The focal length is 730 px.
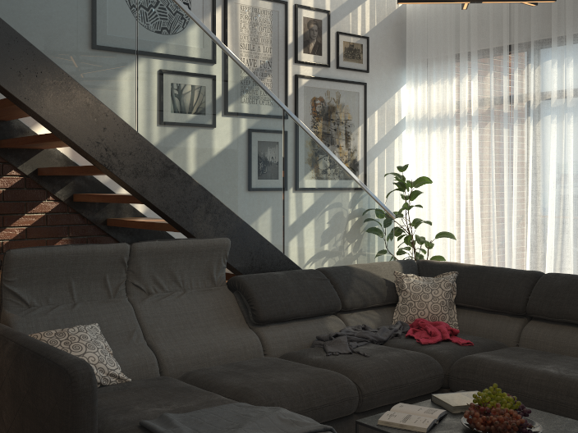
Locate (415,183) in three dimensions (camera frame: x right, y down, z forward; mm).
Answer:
(1130, -300, 6600)

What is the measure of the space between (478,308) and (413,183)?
2.18 m

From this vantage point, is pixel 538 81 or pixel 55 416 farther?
pixel 538 81

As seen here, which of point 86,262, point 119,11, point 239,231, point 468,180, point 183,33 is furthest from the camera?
point 468,180

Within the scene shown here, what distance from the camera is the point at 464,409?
3091 millimetres

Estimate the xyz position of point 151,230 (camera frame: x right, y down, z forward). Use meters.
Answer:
(-1.01, 0.11, 5.28)

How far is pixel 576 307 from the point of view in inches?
161

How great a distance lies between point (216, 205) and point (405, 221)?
3.35 meters

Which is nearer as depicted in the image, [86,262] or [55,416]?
[55,416]

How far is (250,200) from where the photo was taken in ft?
14.5

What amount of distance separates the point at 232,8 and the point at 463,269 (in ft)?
8.80

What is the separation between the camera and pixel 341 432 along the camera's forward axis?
3363 mm

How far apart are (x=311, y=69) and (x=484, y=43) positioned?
4.94 ft

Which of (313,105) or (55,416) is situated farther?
(313,105)

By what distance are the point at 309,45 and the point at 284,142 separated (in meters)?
1.95

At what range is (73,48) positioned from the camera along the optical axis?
3618 mm

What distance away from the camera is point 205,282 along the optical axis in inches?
159

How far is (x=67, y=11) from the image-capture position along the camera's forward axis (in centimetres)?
359

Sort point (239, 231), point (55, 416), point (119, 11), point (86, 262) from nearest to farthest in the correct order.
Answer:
1. point (55, 416)
2. point (86, 262)
3. point (119, 11)
4. point (239, 231)

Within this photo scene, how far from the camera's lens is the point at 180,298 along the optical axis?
386 cm

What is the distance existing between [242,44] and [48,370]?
373 centimetres

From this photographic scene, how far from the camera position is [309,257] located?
187 inches

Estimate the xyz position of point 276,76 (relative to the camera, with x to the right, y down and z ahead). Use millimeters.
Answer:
(-106, -1161, 6001)
